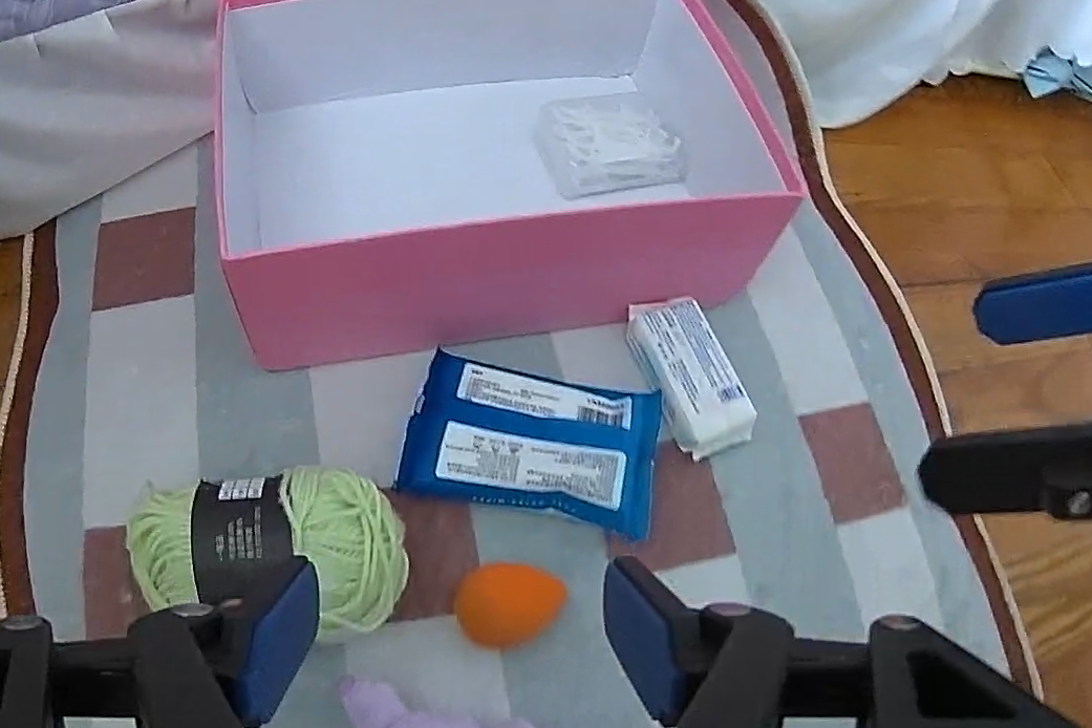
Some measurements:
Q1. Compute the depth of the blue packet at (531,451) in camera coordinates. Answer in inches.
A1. I'd say 14.9 in.

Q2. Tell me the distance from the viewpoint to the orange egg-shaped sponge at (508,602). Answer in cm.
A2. It's 33.4 cm away.

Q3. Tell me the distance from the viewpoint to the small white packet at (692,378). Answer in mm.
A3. Maybe 404 mm.

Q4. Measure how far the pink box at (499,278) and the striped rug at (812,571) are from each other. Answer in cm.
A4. That's roughly 22.7 cm.

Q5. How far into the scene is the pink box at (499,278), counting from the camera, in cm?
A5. Roughly 37.5 cm from the viewpoint.

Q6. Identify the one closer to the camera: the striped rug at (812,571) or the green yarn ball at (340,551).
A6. It's the green yarn ball.

